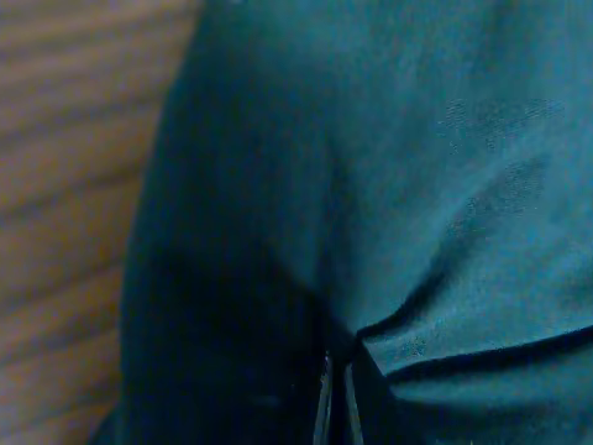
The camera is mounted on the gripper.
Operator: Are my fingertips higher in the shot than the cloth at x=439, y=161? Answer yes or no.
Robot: no
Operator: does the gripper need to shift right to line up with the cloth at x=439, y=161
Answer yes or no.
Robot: yes
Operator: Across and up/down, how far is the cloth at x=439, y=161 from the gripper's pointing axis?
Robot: right 30 mm / up 39 mm
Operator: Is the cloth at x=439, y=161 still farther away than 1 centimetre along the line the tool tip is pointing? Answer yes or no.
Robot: yes
